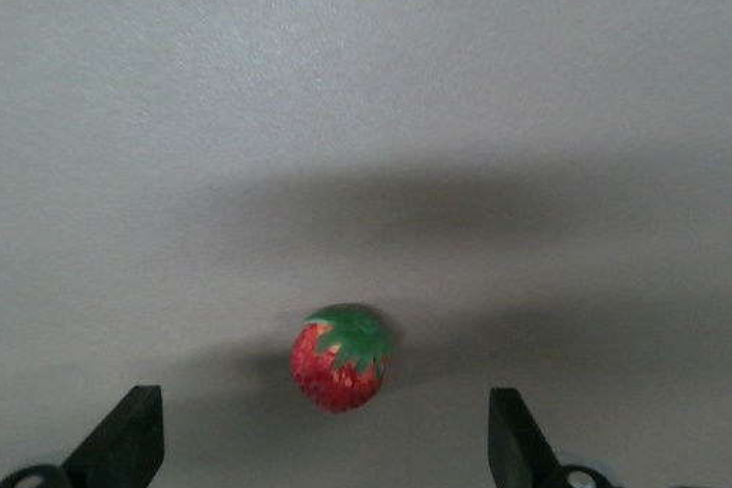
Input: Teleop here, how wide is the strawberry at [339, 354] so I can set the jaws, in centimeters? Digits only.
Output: 3.0
